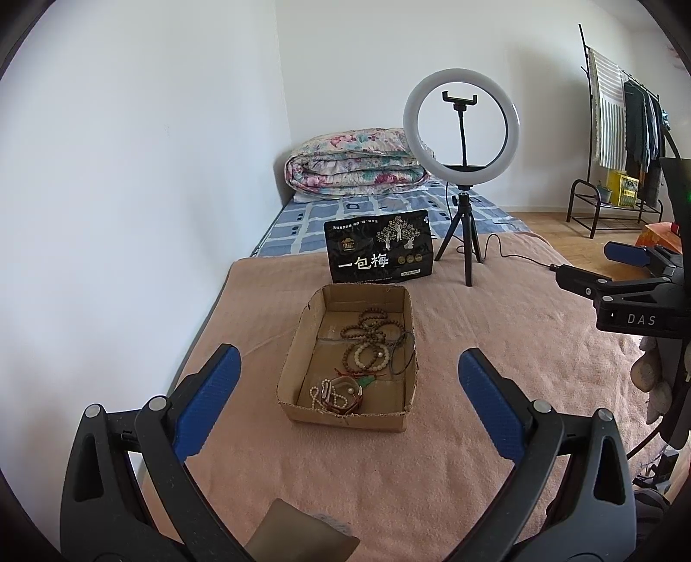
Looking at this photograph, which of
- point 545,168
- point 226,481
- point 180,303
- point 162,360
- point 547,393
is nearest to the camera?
point 226,481

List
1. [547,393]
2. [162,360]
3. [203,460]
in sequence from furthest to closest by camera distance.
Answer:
[162,360], [547,393], [203,460]

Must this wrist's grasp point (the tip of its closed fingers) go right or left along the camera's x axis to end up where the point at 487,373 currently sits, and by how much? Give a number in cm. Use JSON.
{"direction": "right", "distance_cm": 5.0}

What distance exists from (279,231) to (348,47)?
1320 millimetres

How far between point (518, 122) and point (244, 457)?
0.748m

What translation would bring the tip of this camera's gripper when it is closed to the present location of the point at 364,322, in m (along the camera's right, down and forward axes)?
(0.032, 0.055, 0.349)

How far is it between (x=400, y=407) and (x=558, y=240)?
172.6 cm

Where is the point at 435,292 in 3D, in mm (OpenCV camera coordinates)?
(190, 41, 551)

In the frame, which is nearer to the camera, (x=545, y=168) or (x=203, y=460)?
(x=203, y=460)

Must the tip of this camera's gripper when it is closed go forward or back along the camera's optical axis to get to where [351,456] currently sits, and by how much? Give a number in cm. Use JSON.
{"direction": "forward", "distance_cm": 14.7}

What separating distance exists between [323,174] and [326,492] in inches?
48.13

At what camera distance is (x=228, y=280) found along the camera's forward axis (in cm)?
65.1

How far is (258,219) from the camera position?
95.0 centimetres

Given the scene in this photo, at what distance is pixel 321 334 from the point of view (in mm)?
466

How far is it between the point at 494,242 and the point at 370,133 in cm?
80.5

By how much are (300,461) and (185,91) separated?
29.81 inches

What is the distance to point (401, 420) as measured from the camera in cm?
27.3

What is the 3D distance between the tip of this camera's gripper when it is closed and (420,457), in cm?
25.2

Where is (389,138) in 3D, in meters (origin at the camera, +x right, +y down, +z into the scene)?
(0.202, -0.632, 1.134)

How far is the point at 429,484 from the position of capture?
22.9 cm

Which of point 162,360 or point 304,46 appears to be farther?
point 304,46

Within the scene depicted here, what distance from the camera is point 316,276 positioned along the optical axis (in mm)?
648

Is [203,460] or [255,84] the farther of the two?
[255,84]

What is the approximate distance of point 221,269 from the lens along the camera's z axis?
64.7 centimetres

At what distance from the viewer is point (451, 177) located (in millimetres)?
500

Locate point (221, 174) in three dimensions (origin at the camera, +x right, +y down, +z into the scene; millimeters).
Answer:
(-358, -280, 664)

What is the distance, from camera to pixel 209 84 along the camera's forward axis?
53.3cm
